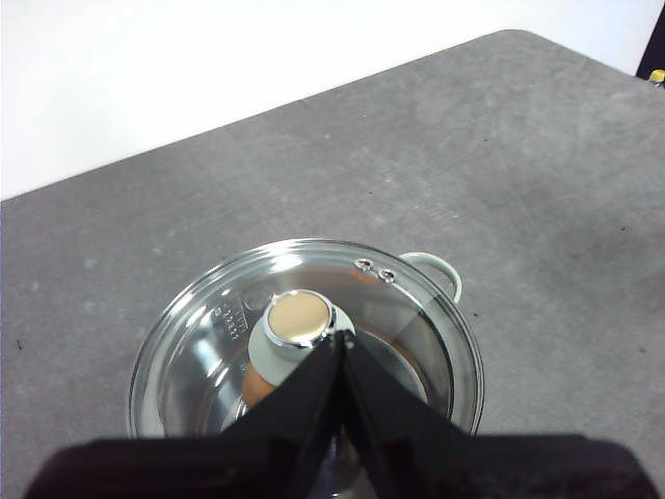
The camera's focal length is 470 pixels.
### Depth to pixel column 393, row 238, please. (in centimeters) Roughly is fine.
60 centimeters

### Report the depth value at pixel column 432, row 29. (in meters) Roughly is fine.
0.93 meters

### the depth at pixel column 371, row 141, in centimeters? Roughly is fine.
75 centimeters

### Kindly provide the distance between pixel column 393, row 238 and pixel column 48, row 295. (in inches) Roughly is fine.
17 inches

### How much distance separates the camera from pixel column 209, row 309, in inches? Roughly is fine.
15 inches

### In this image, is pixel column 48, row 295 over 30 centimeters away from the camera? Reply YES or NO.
YES

